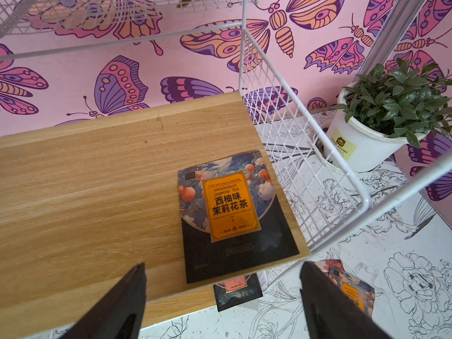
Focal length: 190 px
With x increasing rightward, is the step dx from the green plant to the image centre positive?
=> no
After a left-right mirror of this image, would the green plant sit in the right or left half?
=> left
